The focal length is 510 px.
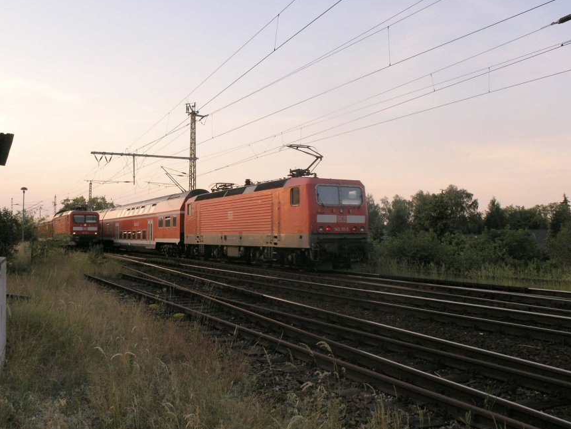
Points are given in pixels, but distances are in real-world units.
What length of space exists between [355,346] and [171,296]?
6.23m

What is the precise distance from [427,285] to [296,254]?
19.1 feet

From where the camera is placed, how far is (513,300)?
1064 cm

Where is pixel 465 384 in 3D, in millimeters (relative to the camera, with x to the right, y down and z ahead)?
(1916, 1818, 5444)

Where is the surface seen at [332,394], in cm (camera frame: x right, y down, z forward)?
(46, 174, 486)

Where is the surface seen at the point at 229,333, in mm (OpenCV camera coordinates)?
(-921, 1949, 8206)

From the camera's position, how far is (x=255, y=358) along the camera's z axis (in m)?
6.57

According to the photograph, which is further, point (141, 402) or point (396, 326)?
point (396, 326)

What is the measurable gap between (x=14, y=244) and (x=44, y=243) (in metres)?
1.28

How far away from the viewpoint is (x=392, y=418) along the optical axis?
445cm

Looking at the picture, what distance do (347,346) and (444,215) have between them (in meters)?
70.1

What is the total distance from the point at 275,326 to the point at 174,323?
5.52 feet

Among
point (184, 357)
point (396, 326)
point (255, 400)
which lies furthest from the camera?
point (396, 326)

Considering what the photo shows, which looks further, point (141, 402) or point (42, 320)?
point (42, 320)

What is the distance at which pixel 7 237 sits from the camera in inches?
693

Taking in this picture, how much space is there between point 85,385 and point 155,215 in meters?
24.1

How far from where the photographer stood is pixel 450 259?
18.5 metres

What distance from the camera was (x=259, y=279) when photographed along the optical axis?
599 inches

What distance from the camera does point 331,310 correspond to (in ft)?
32.8

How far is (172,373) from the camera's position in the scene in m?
5.17

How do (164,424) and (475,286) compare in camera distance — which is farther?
(475,286)

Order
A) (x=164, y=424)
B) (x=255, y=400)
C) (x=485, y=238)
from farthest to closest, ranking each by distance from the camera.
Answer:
(x=485, y=238), (x=255, y=400), (x=164, y=424)

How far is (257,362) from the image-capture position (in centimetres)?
645
